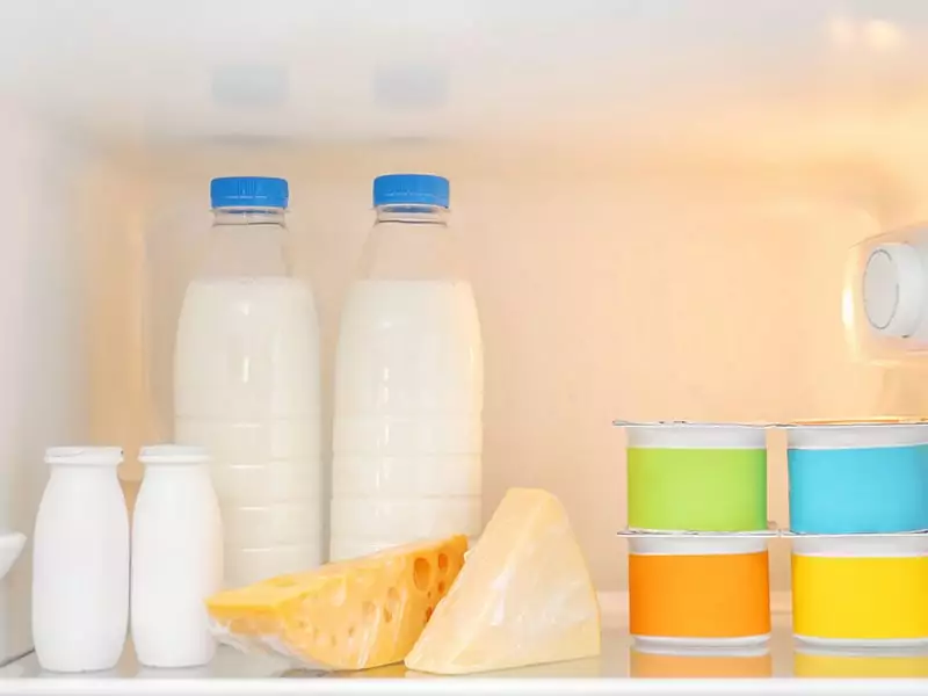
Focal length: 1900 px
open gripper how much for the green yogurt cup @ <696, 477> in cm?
Around 6.5cm across.
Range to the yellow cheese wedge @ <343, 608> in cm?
Roughly 82.7cm.
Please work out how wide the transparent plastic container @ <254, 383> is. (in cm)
I'd put it at 7.1cm.
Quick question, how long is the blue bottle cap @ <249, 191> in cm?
Somewhere around 3.9cm.
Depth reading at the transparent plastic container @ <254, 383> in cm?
Roughly 93.8cm from the viewpoint.
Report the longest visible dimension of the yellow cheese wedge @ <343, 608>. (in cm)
I'd say 10.9cm.
